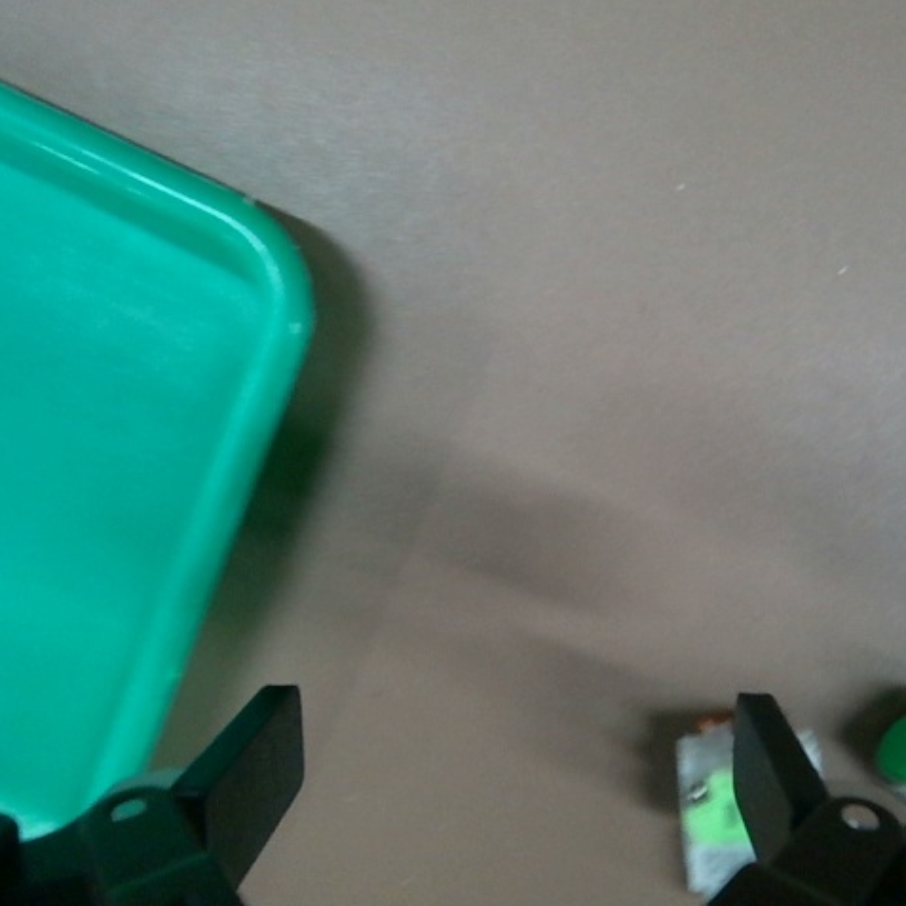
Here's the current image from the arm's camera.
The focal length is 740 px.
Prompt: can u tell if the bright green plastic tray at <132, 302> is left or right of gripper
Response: Easy: left.

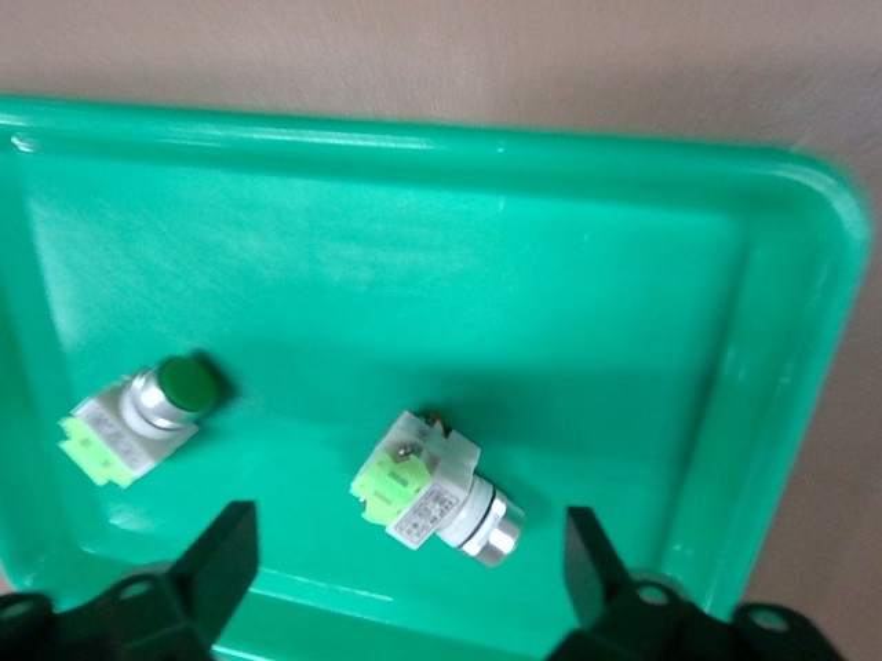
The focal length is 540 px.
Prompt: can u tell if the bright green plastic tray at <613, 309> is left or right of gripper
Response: Easy: right.

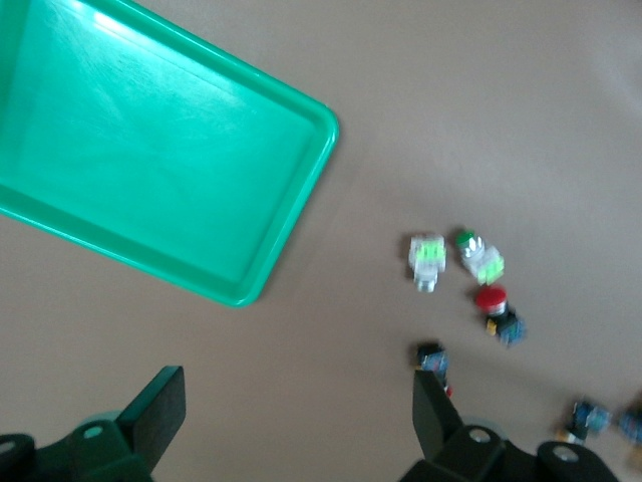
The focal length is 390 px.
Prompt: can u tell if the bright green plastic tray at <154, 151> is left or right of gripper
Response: Easy: left.

